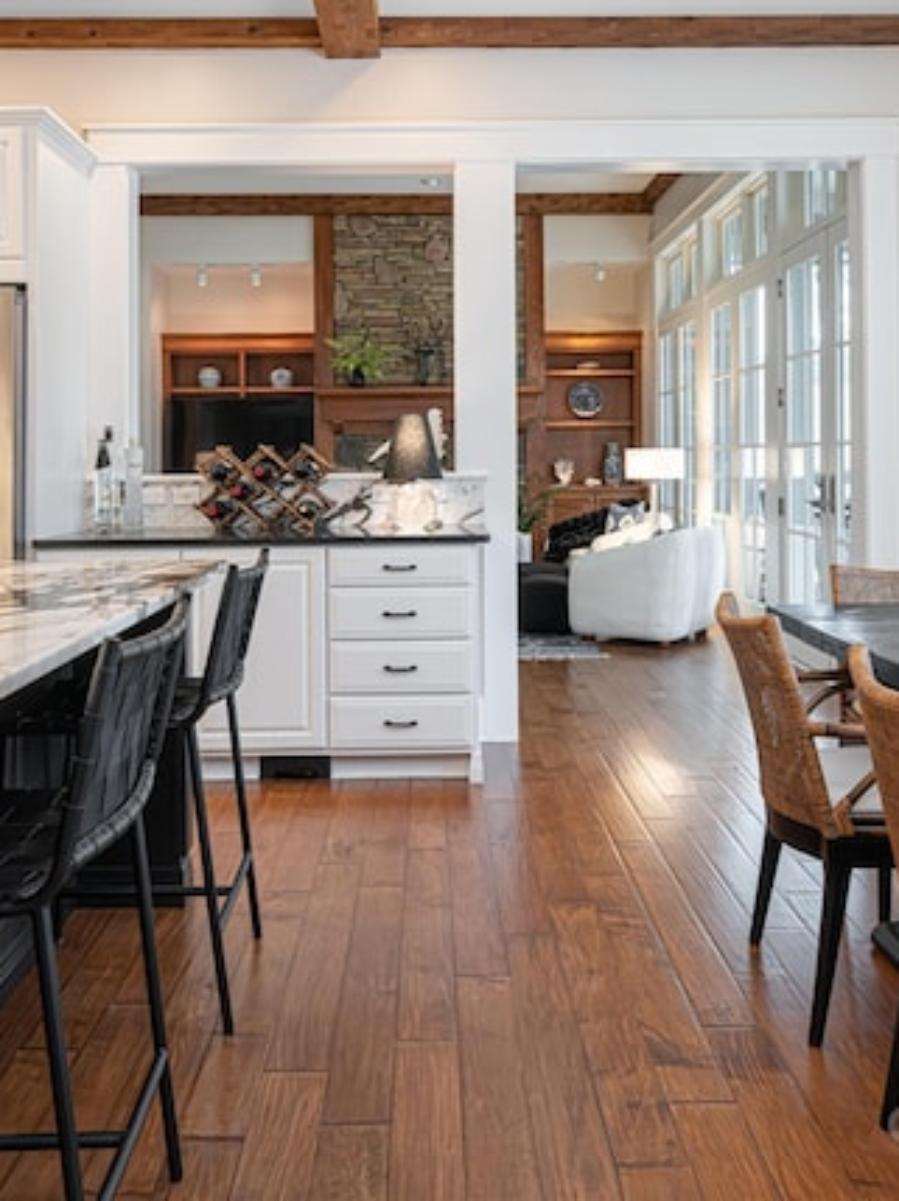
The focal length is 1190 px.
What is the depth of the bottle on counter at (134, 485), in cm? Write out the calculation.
Endpoints: (134, 440), (132, 530)
Real size ≈ 36.2 cm
Size in the image = √((134 − 132)² + (530 − 440)²) = 90 px
Distance = focal length × real size ÷ size in the image = 1190 × 36.2 ÷ 90 = 478.6 cm
